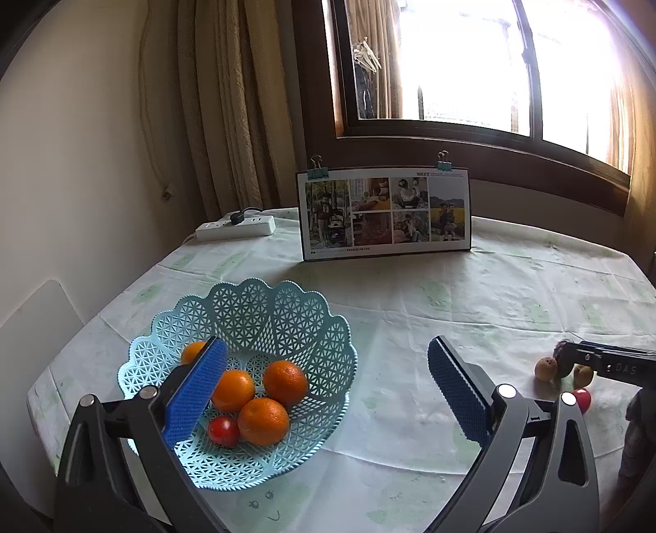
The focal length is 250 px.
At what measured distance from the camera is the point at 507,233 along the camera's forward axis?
42.2cm

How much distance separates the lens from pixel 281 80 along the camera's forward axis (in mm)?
633

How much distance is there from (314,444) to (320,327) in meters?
0.116

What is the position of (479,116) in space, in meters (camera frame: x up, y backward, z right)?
(0.577, -0.695, 0.583)

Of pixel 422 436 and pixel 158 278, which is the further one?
pixel 158 278

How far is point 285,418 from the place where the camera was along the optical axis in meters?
0.161

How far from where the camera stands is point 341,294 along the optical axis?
1.080 feet

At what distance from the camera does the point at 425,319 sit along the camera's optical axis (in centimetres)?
27.4

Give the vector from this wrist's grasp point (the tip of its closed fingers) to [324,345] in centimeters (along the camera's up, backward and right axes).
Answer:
(-3.4, -8.9, -0.1)

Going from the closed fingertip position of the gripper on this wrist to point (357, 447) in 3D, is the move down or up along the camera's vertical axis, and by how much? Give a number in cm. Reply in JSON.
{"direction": "down", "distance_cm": 10.5}

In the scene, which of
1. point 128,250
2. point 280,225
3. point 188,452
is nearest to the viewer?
point 188,452

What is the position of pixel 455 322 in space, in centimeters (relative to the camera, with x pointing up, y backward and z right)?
(-6.3, -26.2, 15.1)

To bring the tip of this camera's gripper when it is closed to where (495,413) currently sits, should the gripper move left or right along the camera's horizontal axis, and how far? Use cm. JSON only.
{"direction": "right", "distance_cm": 5.3}

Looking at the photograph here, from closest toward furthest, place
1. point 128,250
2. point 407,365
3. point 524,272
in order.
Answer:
point 407,365
point 524,272
point 128,250

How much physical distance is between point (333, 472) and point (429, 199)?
0.393m

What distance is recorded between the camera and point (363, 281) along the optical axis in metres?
0.350

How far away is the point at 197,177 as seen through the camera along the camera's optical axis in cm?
80.7

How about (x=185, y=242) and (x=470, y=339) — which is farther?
(x=185, y=242)

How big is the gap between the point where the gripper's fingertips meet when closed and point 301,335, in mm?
122

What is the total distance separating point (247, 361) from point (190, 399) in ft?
0.587

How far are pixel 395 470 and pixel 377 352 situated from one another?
12.3 cm

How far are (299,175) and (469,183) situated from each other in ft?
0.956

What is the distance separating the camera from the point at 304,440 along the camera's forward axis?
14.6cm

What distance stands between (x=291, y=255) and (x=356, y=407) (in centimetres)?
29.5

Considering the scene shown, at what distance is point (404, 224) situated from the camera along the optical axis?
392mm

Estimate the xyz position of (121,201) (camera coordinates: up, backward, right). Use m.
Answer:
(0.204, -0.558, -0.620)

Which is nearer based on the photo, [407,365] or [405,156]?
[407,365]
